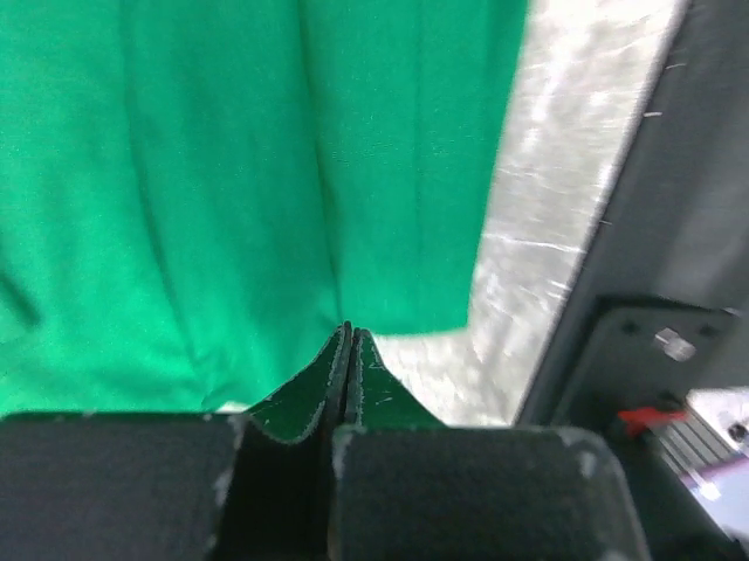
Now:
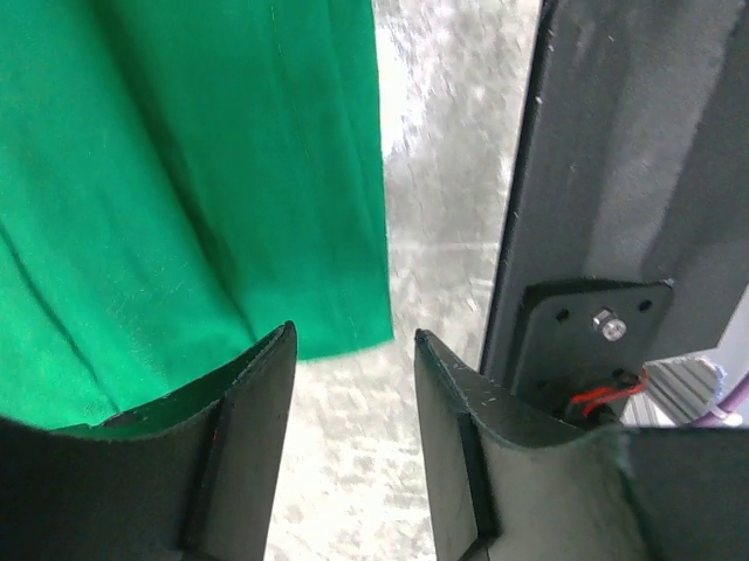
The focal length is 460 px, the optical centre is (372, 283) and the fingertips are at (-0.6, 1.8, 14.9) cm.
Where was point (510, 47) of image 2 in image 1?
[634, 61]
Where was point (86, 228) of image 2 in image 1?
[223, 159]
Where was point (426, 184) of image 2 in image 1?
[530, 179]
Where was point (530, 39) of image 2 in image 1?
[652, 56]
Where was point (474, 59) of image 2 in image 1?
[599, 66]
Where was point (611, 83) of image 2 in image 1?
[719, 109]
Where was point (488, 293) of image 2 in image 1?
[560, 297]
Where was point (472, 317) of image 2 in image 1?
[540, 318]
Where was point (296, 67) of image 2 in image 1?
[448, 47]
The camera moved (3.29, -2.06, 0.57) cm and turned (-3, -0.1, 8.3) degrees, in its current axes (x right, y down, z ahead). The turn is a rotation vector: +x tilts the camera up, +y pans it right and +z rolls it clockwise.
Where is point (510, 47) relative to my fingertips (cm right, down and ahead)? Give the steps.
In image 1: (634, 61)
Lens distortion: small
Corrected for the turn = (634, 61) rotated by (3, 0.1, -8.3) degrees = (605, -7)
Shift in x = 605 - 510 = 95 px
Pixels from centre = 605 - 372 = 233 px
Depth = (focal length · move right - pixels from centre · move ahead) / shift = (460 · 3.29 - 233 · 0.57) / 95 = (1513.4 - 132.81) / 95 = 1380.59 / 95 = 14.5 cm
Right of the camera = (x - centre x) · depth / focal length = (510 - 372) · 14.5 / 460 = 4.3 cm
Down from the camera = (y - centre y) · depth / focal length = (47 - 283) · 14.5 / 460 = -7.4 cm
From the fingertips = (right, down, depth) - fingertips = (4.3, -7.4, 14.5) - (-0.6, 1.8, 14.9) = (4.9, -9.2, -0.4) cm
Would closing now pinch that exact spot? no
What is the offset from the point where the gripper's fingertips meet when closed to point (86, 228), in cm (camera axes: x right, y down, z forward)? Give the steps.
In image 1: (223, 159)
Lens distortion: small
Corrected for the turn = (223, 159) rotated by (3, 0.1, -8.3) degrees = (203, 156)
Shift in x = 203 - 86 = 117 px
Pixels from centre = 203 - 372 = -169 px
Depth = (focal length · move right - pixels from centre · move ahead) / shift = (460 · 3.29 - (-169) · 0.57) / 117 = (1513.4 - (-96.33)) / 117 = 1609.73 / 117 = 13.8 cm
Right of the camera = (x - centre x) · depth / focal length = (86 - 372) · 13.8 / 460 = -8.6 cm
Down from the camera = (y - centre y) · depth / focal length = (228 - 283) · 13.8 / 460 = -1.6 cm
From the fingertips = (right, down, depth) - fingertips = (-8.6, -1.6, 13.8) - (-0.6, 1.8, 14.9) = (-8.0, -3.4, -1.1) cm
Would closing now pinch that exact spot? no
